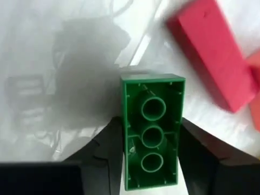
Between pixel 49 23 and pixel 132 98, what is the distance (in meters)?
0.059

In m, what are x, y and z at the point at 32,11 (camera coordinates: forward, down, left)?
(0.088, -0.043, 0.049)

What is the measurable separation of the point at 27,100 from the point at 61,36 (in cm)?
4.0

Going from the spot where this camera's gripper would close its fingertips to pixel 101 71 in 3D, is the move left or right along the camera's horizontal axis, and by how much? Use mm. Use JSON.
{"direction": "left", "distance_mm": 27}

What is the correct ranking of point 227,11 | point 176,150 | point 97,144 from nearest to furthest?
point 97,144
point 176,150
point 227,11

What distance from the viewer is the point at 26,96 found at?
0.098 metres

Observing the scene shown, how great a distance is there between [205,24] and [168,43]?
0.023 m

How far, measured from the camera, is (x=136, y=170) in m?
0.104

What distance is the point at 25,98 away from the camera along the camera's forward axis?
0.098 metres

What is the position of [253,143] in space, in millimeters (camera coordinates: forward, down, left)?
(149, 39, -105)

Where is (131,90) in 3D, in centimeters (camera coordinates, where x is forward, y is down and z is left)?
(9.6, -0.4, -0.1)

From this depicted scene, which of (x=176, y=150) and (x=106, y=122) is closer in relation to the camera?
(x=176, y=150)

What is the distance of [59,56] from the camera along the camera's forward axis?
9.7cm

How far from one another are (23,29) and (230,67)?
4.60 inches

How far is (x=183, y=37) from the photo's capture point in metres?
0.099

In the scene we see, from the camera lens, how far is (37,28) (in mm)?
91

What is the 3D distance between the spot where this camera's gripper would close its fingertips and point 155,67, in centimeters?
3.8

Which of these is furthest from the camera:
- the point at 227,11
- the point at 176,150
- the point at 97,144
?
the point at 227,11

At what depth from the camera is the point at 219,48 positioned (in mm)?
100

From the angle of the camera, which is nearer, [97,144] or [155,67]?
[97,144]

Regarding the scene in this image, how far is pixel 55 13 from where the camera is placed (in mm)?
91

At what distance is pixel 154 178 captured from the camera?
103 millimetres

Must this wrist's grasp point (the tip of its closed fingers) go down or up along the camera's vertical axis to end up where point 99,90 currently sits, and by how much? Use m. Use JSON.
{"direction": "up", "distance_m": 0.023}

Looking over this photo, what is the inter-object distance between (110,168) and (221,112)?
4.00 inches

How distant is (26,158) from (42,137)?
0.055 ft

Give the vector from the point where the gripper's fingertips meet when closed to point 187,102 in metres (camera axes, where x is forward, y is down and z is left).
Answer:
(0.014, -0.015, -0.030)
